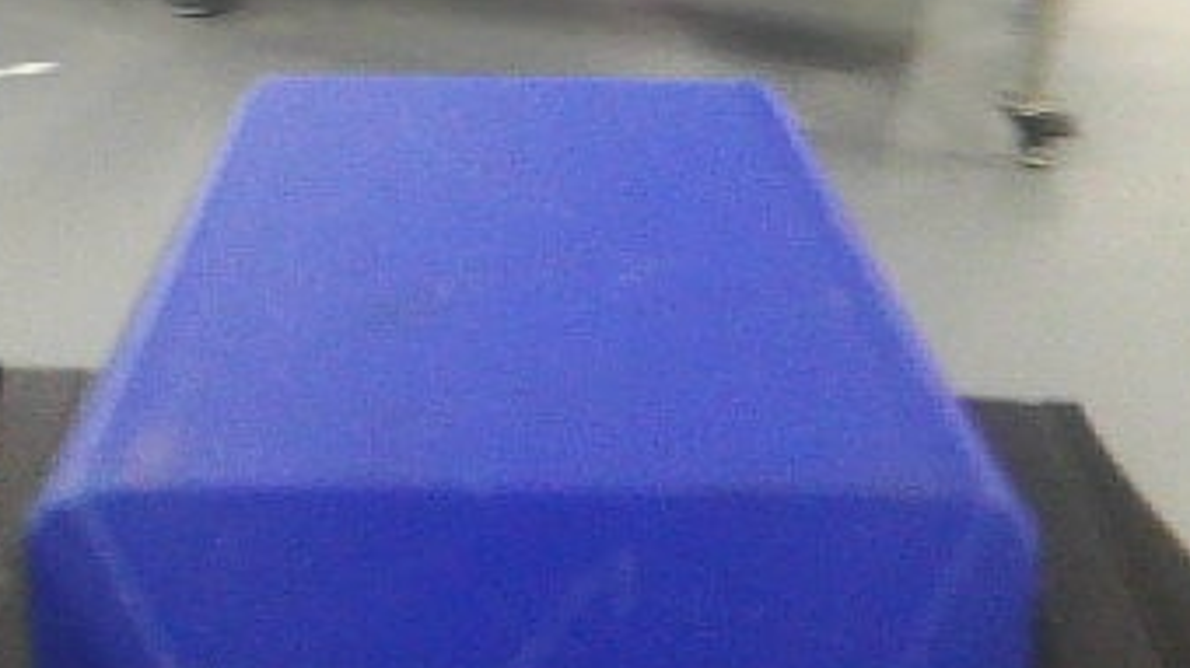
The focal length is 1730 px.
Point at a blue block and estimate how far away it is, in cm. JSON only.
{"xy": [533, 550], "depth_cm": 7.6}
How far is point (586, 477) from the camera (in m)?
0.079
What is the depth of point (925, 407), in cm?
8.5
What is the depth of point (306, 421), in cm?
8.3
